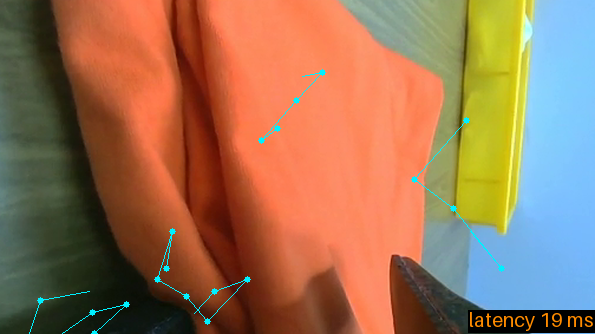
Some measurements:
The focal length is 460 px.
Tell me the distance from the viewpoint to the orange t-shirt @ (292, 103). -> Around 15.1 cm.
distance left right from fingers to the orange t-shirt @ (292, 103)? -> Roughly 0.6 cm to the left.
